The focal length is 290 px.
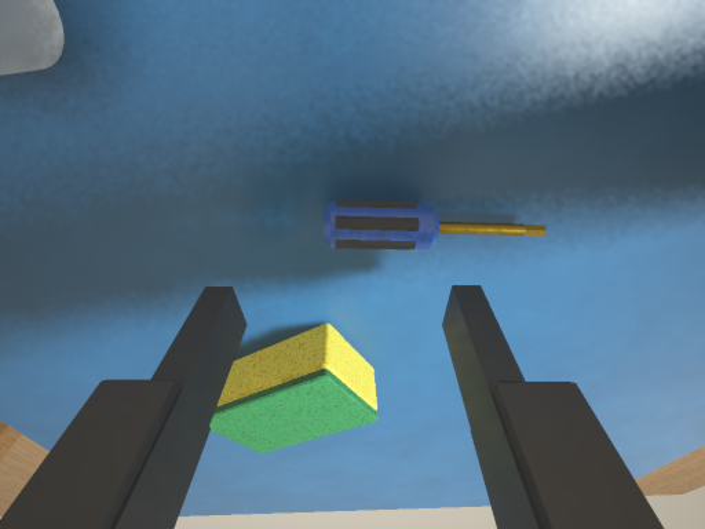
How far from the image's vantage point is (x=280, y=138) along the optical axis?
11.8 centimetres

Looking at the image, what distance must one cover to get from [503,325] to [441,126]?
0.464 ft

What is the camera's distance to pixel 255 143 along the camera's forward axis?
119 mm

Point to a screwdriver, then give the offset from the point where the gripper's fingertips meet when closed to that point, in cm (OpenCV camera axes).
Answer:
(401, 226), offset (2.4, -3.3, -0.3)

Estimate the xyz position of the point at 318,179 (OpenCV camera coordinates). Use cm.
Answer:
(-1.5, -3.7, 12.9)

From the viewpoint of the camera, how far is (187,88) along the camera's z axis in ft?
0.347

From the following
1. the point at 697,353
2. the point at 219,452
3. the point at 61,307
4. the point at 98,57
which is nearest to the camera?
the point at 98,57

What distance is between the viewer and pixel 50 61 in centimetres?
9.7

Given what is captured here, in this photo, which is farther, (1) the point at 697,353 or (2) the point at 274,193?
(1) the point at 697,353

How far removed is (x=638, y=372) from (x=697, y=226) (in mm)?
152

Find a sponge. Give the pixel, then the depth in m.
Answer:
(296,393), 0.167 m

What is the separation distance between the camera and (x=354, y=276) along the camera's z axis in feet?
0.541

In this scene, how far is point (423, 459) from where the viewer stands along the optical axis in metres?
0.351

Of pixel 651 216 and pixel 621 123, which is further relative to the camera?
pixel 651 216

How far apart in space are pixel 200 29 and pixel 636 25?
0.476 ft

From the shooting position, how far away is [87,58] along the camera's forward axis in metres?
0.099

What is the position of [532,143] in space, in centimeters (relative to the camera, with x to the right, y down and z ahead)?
(7.5, -5.0, 12.2)

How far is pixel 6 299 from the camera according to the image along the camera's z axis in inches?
6.57

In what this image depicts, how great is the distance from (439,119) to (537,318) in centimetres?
15.0
